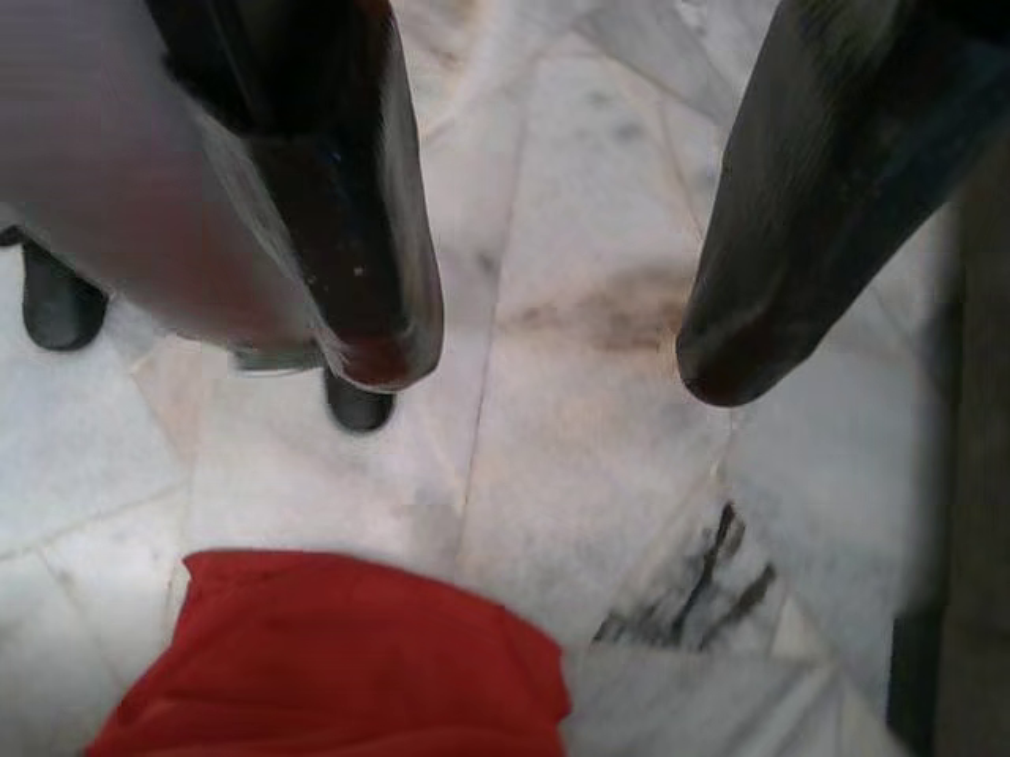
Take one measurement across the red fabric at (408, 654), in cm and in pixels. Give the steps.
Physical size: about 34.7 cm
Edge pixels: (164, 654), (559, 654)
Size in the image = 559 - 164 = 395 px
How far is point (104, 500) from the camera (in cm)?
58.0
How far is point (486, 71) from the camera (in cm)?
67.5
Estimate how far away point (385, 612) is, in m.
0.55
